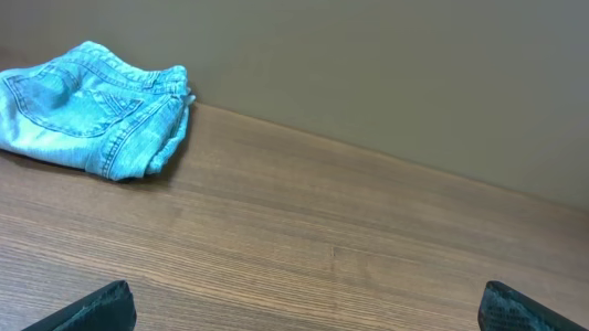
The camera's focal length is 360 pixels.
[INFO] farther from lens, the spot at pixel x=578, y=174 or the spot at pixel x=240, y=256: spot at pixel x=578, y=174
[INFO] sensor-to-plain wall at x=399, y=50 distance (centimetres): 53.2
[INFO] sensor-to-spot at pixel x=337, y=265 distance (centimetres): 36.2
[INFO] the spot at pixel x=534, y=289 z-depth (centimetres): 41.6
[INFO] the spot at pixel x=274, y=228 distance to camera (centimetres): 38.5
